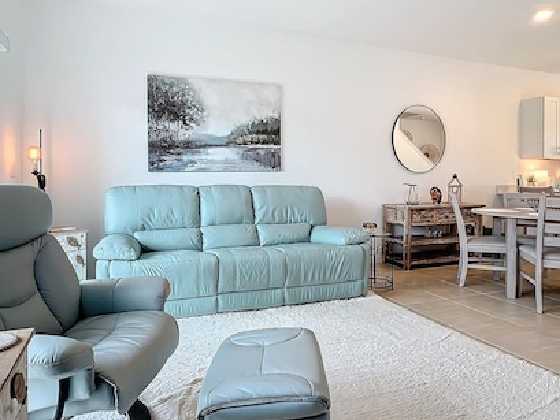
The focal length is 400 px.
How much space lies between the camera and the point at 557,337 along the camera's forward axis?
296cm

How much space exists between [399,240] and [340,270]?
1538 mm

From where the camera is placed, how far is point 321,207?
13.9ft

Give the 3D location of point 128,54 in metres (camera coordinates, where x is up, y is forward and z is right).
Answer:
(1.55, 3.76, -1.51)

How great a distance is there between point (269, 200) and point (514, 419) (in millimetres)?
2589

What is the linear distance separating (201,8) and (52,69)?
1.52 metres

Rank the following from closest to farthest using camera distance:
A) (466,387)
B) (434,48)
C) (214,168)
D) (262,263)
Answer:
1. (466,387)
2. (262,263)
3. (214,168)
4. (434,48)

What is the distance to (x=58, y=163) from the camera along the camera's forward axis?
3589mm

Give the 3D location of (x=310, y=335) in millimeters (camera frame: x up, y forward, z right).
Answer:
(-544, 1814, 123)

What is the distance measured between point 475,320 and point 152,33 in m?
3.85

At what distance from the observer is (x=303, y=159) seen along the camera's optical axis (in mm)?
4613

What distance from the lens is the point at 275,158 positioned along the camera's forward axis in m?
4.44

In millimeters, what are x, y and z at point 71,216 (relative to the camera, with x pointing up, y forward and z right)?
(-60, 3679, -1988)

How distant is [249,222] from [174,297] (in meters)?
1.11

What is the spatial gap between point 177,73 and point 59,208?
1.76 m

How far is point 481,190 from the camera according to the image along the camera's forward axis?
5.87 m

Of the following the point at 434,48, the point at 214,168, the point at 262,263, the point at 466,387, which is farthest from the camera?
the point at 434,48

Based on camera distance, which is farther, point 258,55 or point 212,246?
point 258,55

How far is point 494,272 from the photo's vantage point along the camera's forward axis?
15.0 ft

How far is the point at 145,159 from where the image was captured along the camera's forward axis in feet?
12.8

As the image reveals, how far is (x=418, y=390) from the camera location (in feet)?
7.14

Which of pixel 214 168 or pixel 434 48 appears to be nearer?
pixel 214 168

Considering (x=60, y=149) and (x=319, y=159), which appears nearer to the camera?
(x=60, y=149)
